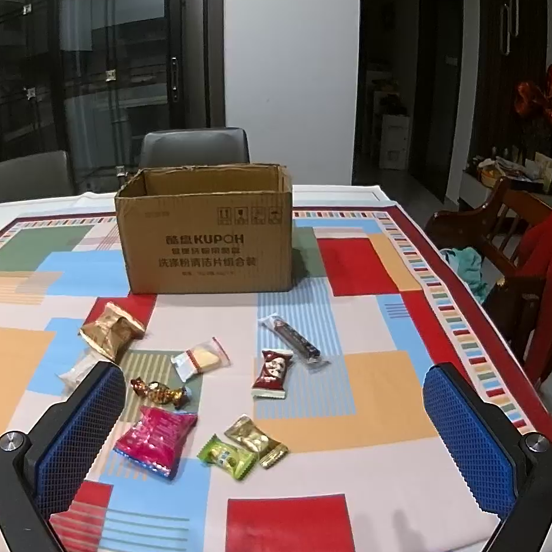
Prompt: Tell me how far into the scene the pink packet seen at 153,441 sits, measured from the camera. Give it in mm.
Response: 275 millimetres, roughly.

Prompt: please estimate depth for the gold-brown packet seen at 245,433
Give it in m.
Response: The depth is 0.309 metres.

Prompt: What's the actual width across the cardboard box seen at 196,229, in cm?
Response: Around 22.7 centimetres, I'd say.

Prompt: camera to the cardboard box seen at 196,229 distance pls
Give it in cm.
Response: It's roughly 45.6 centimetres from the lens.

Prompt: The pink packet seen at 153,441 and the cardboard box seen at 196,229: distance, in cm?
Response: I get 26.7 centimetres.

